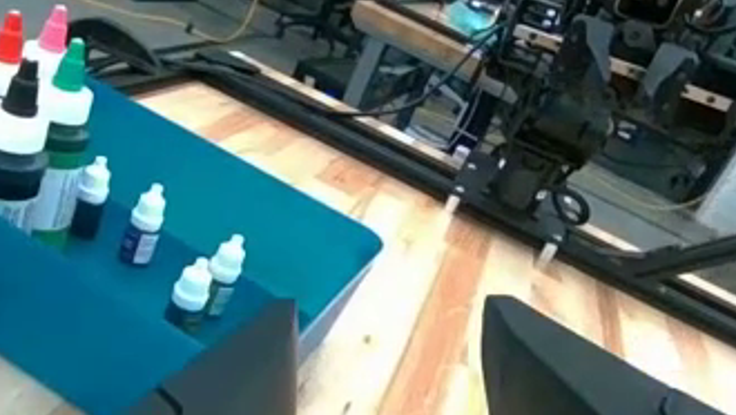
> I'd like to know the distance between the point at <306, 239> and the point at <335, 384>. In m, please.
They're about 0.092 meters apart.
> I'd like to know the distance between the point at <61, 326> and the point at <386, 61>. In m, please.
They're about 1.900 meters apart.
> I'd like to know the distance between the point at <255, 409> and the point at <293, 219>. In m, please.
They're about 0.372 meters apart.
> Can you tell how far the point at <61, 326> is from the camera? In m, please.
Looks like 0.291 meters.
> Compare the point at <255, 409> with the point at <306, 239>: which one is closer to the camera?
The point at <255, 409>, by the look of it.
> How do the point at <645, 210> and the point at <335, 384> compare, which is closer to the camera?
The point at <335, 384>.
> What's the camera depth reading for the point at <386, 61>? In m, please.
That's 2.122 meters.
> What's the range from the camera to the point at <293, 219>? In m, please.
The depth is 0.445 meters.
